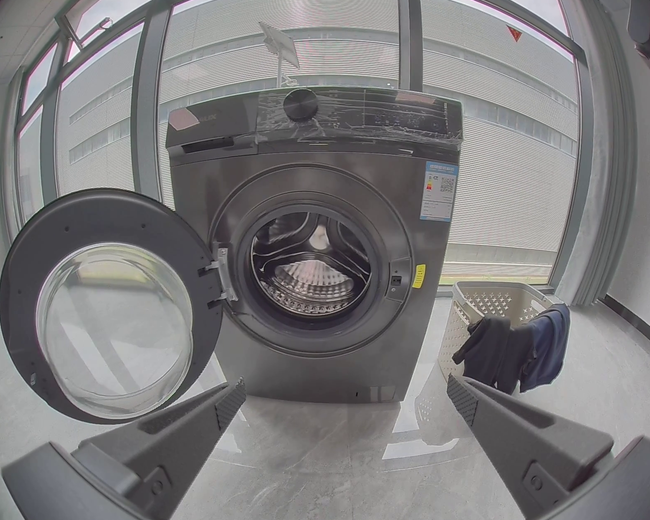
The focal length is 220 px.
Q1. Depth reading at the beige laundry basket @ <494, 299>?
[A] 69.6 centimetres
[B] 113.7 centimetres
A1. A

Q2. Which is further off, the drum @ <309, 267> or the black garment @ <491, 349>?
[A] the drum
[B] the black garment
A2. A

Q3. Of the grey washing machine @ <317, 238> and the spot at pixel <170, 231>, is the latter farther from the camera?
[A] No
[B] Yes
A3. A

Q4. Which of the spot at pixel <390, 410> and the spot at pixel <283, 162> is at the greater distance from the camera?
[A] the spot at pixel <390, 410>
[B] the spot at pixel <283, 162>
A4. A

